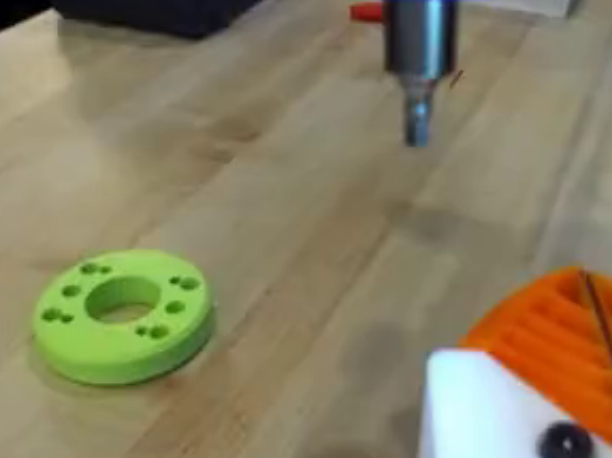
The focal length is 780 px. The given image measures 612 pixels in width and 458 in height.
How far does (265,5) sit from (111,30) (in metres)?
0.158

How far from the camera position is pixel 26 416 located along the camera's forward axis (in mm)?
377

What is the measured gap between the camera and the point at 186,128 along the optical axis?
0.609 metres

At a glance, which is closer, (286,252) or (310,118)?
(286,252)

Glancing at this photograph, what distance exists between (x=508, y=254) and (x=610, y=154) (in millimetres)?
161

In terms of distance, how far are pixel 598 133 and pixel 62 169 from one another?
1.308 ft

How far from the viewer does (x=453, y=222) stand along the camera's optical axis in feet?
1.635

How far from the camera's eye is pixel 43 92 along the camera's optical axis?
2.182 ft

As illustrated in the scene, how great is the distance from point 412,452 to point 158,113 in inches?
14.88

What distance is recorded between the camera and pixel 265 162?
1.853 feet

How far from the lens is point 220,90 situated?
66.5 cm

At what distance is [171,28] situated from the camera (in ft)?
2.464

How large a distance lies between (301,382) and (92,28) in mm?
514

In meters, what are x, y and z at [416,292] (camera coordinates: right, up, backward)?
(0.064, -0.037, -0.441)

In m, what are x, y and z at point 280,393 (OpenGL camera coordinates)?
(-0.012, -0.081, -0.383)

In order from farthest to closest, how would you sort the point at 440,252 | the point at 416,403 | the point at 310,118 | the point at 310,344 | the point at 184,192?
1. the point at 310,118
2. the point at 184,192
3. the point at 440,252
4. the point at 310,344
5. the point at 416,403

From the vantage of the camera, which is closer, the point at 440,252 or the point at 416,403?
the point at 416,403

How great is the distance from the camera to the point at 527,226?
19.35 inches

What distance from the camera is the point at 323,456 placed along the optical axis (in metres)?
0.348

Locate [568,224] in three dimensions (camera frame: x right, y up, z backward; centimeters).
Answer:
(17.2, 0.3, -49.3)

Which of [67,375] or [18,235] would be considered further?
[18,235]

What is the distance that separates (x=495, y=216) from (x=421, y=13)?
40.6 centimetres

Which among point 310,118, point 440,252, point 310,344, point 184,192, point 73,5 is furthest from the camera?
point 73,5
